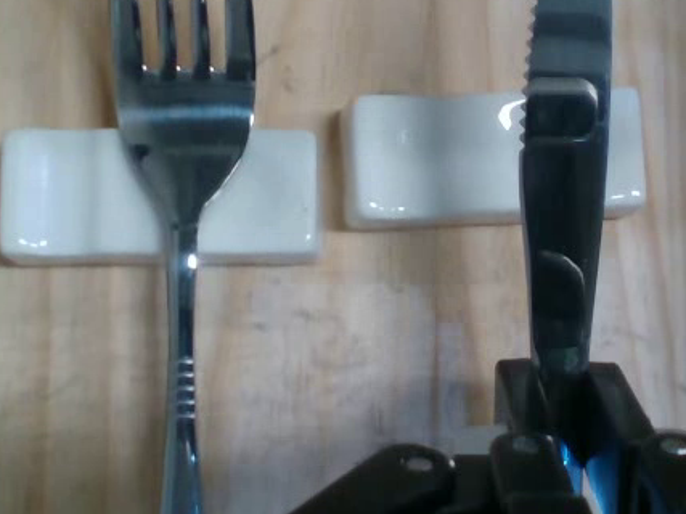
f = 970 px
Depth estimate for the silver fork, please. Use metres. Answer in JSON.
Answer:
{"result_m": 0.228}
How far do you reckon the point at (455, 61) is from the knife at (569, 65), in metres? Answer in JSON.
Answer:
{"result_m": 0.092}
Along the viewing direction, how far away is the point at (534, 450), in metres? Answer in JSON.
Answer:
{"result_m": 0.138}
